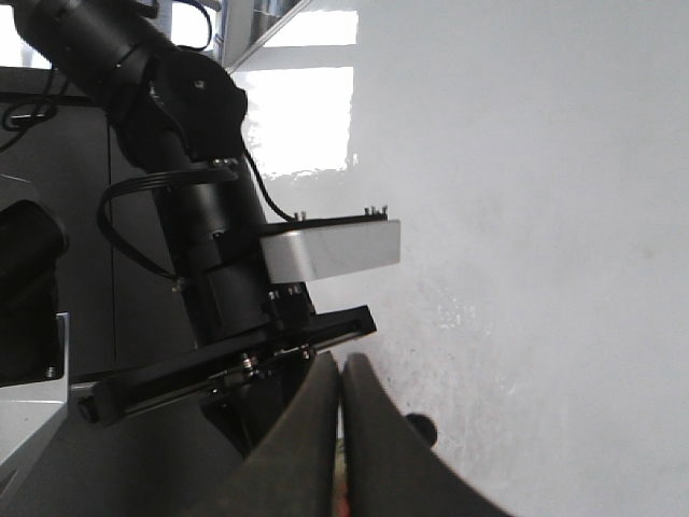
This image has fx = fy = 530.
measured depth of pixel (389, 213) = 46.7 cm
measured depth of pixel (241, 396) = 25.0 cm
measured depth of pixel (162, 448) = 122.9 cm
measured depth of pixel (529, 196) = 38.6 cm
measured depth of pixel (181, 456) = 120.6 cm
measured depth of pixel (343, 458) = 9.4 cm
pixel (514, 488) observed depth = 30.0 cm
